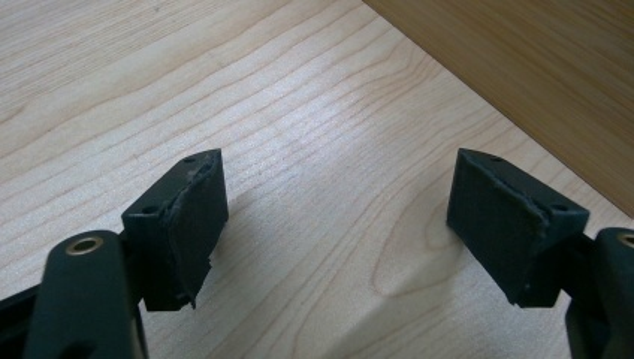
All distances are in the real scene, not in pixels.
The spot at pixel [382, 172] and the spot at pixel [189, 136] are 7 cm apart.
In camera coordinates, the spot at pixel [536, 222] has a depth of 6 cm.
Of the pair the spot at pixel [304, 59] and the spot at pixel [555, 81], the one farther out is the spot at pixel [304, 59].
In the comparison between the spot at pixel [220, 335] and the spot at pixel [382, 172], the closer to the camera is the spot at pixel [220, 335].
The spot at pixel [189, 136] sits 11 cm from the camera.
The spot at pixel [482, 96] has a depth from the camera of 12 cm.
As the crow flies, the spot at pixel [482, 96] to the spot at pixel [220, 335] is 12 cm.
